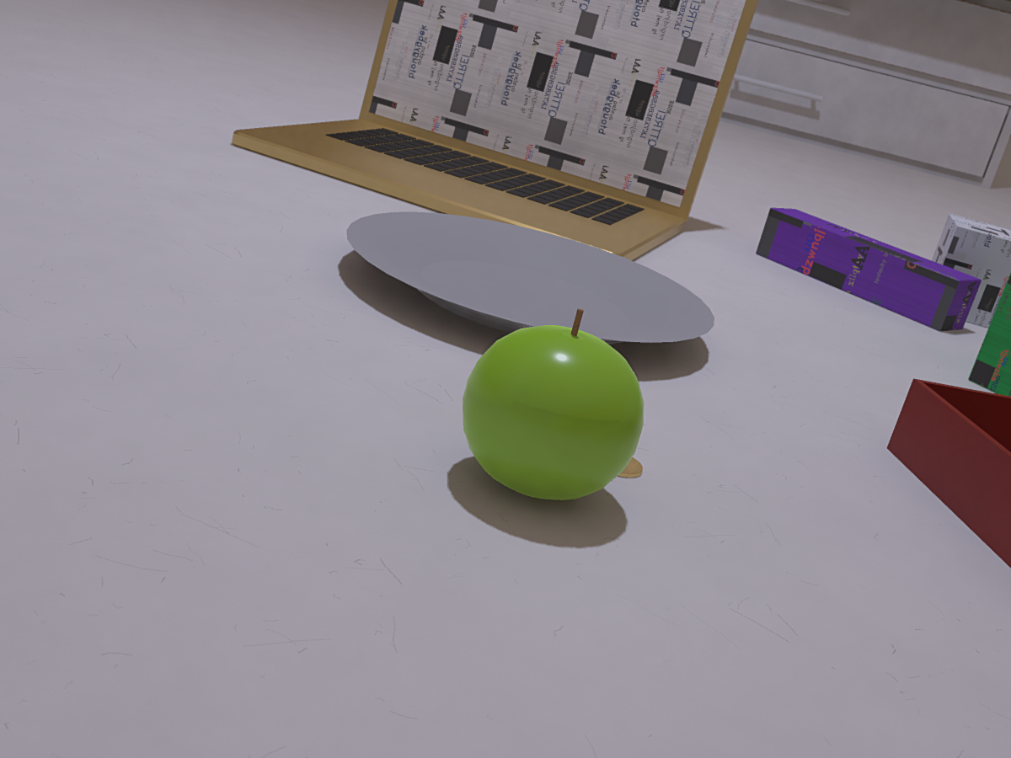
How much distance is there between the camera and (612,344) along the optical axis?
0.676 m

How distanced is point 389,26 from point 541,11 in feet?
0.493

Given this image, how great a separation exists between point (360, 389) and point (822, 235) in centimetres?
58.0

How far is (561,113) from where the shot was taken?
41.99 inches

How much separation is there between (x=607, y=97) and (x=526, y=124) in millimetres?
79

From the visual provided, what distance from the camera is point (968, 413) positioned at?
0.615m

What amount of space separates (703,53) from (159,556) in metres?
0.793

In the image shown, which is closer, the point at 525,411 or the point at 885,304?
the point at 525,411

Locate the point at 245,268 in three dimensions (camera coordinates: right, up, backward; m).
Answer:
(-0.144, 0.061, -0.647)

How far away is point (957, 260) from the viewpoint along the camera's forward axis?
0.962 m

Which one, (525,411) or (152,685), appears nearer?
(152,685)

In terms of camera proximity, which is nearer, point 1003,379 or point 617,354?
point 617,354

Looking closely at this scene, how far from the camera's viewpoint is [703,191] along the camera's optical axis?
1.295 metres

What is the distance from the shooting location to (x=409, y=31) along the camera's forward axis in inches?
43.46

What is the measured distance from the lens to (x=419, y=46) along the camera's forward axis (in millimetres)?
1102

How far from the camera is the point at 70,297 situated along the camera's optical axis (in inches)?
21.38

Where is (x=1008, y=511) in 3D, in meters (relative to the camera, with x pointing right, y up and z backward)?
(0.222, -0.058, -0.516)
